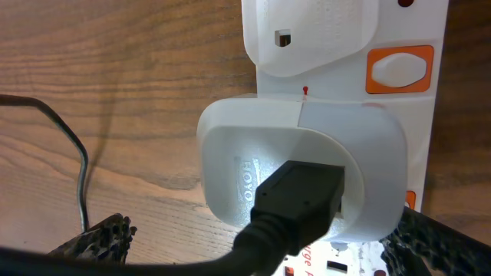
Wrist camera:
> Verify: TCP axis passes within 0.02m of the white adapter seen at <230, 146>.
A) No
B) Yes
A
> What about the orange switch seen at <399, 68>, within 0.1m of the jaw tips?
A) Yes
B) No
A
